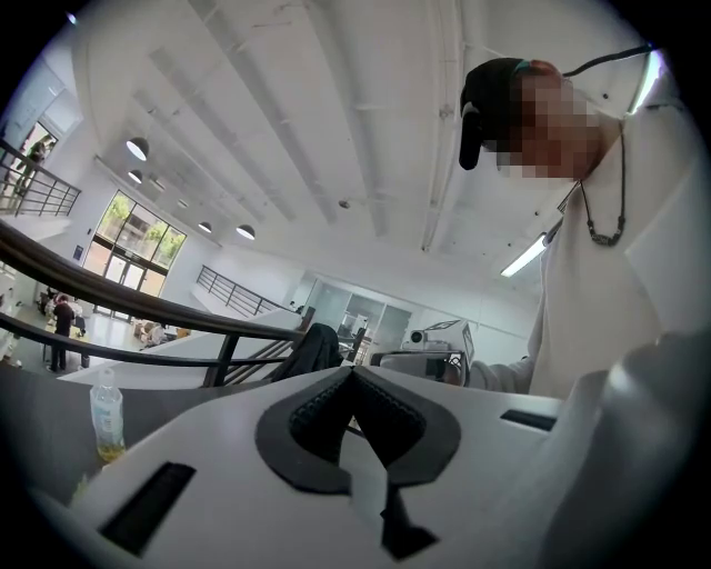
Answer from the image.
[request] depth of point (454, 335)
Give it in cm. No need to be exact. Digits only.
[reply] 22
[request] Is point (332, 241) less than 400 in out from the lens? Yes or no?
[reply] yes
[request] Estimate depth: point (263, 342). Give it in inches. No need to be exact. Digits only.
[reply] 105
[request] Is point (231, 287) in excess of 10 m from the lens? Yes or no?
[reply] no
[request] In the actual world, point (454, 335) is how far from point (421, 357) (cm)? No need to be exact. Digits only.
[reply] 6
